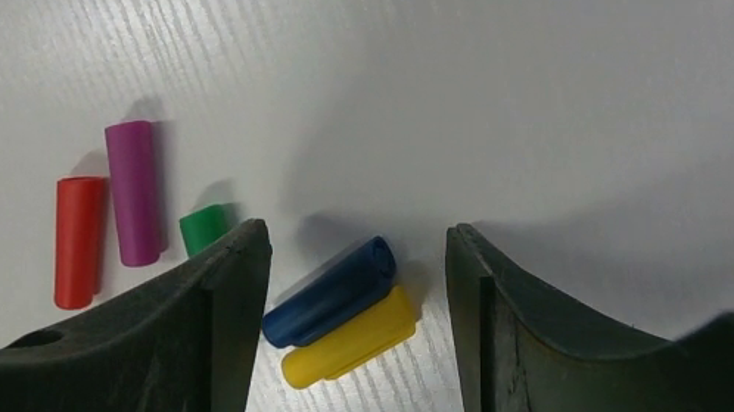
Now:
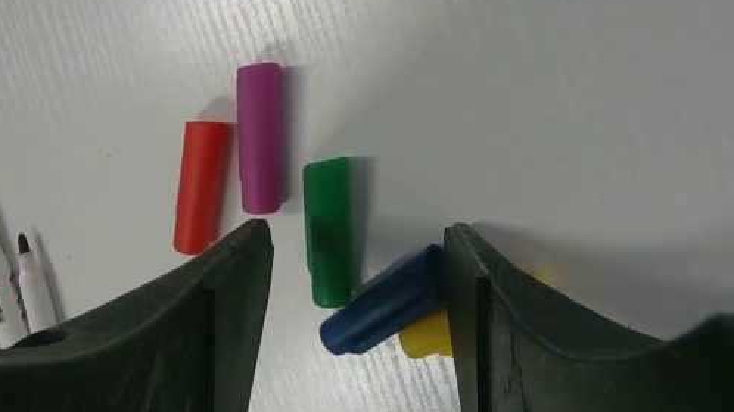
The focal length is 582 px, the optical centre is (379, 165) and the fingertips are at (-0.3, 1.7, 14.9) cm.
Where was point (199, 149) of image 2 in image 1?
[74, 205]
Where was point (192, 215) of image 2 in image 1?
[71, 270]
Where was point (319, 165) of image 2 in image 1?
[195, 215]
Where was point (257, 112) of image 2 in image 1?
[128, 169]
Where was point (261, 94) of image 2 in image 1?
[132, 152]
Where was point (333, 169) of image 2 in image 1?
[210, 217]
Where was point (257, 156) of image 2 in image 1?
[132, 211]
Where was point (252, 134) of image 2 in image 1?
[125, 191]
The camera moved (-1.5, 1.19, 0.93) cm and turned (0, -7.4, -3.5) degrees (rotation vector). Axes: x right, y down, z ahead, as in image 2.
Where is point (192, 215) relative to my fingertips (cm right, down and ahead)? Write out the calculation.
Match in image 1: (71, 270)
Lens distortion: small, but there's too little parallax to triangulate reliably
Estimated depth ≈ 17.1 cm
Right of the camera = (x − centre x) × depth / focal length = (192 − 379) × 17.1 / 582 = -5.5 cm
Down from the camera = (y − centre y) × depth / focal length = (215 − 165) × 17.1 / 582 = 1.5 cm
Offset = (right, down, depth) − fingertips = (-5.5, 1.5, 17.1) − (-0.3, 1.7, 14.9) = (-5.2, -0.2, 2.2) cm
Between the fingers? no
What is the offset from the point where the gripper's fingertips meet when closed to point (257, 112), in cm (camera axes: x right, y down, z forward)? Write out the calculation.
Match in image 1: (128, 169)
Lens distortion: small
Corrected for the turn = (128, 169) rotated by (0, 7.4, 3.5) degrees = (213, 156)
Shift in x = 213 − 257 = -44 px
Pixels from centre = 213 − 379 = -166 px
Depth = (focal length × move right − pixels from centre × move ahead) / shift = (582 × (-1.5) − (-166) × 0.93) / (-44) = (-873 − (-154.38)) / (-44) = -718.62 / (-44) = 16.3 cm
Right of the camera = (x − centre x) × depth / focal length = (257 − 379) × 16.3 / 582 = -3.4 cm
Down from the camera = (y − centre y) × depth / focal length = (112 − 165) × 16.3 / 582 = -1.5 cm
Offset = (right, down, depth) − fingertips = (-3.4, -1.5, 16.3) − (-0.3, 1.7, 14.9) = (-3.1, -3.2, 1.4) cm
Between the fingers? no
